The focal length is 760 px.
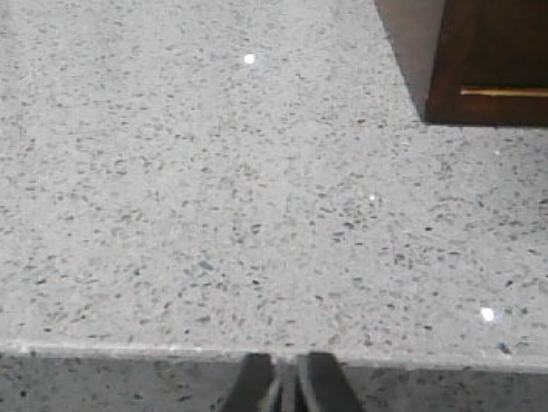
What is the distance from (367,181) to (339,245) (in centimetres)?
3.3

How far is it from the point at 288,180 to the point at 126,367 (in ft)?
0.274

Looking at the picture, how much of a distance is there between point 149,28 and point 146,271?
0.159 meters

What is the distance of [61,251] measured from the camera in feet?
0.703

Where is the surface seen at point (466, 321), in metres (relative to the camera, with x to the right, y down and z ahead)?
(0.050, 0.030, 0.197)

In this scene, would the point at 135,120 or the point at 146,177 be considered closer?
the point at 146,177

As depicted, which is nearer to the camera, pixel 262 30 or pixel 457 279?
pixel 457 279

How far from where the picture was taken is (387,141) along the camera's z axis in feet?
0.863

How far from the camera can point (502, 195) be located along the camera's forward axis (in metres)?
0.239

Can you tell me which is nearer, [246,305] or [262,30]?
[246,305]

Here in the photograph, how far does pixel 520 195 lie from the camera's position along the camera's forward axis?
24.0cm

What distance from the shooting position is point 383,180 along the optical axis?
24.5cm

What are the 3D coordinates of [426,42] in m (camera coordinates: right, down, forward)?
(0.055, -0.059, 0.274)

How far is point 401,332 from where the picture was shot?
194 mm

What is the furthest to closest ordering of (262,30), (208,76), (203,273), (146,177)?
(262,30)
(208,76)
(146,177)
(203,273)

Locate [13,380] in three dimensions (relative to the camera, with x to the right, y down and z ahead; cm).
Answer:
(-6.4, 4.3, 19.1)

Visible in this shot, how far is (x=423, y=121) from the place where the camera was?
276 millimetres

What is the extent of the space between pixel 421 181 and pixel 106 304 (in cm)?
10.7

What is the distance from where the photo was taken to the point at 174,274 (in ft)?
0.681

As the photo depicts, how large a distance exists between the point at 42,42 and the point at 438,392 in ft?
0.712

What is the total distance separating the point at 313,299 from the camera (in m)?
0.202

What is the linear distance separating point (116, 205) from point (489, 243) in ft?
0.365

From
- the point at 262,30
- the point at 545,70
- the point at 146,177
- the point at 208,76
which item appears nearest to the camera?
the point at 146,177
